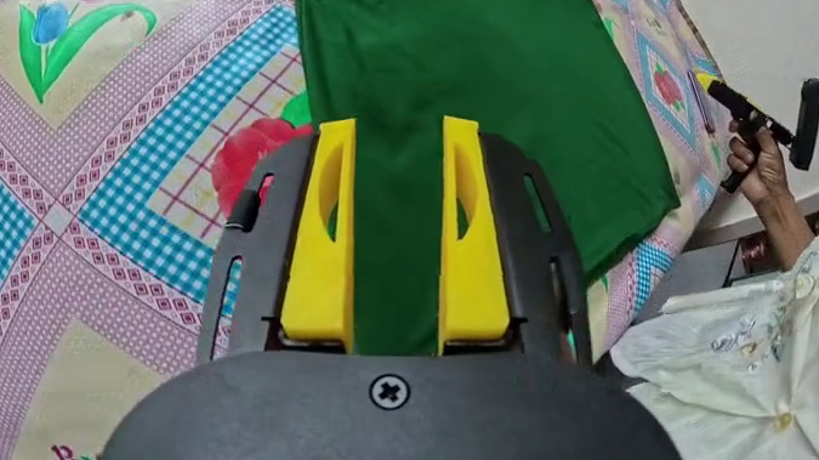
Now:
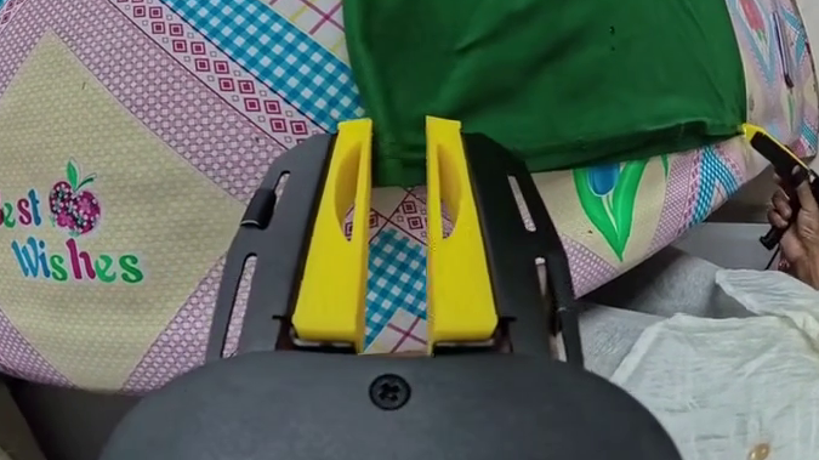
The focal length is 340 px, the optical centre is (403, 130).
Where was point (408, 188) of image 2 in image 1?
hidden
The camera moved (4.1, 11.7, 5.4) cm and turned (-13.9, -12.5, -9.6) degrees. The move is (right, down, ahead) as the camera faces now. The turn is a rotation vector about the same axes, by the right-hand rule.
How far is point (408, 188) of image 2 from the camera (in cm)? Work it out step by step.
Same point in image 1: hidden, so can't triangulate
Depth by eye ≈ 21.2 cm
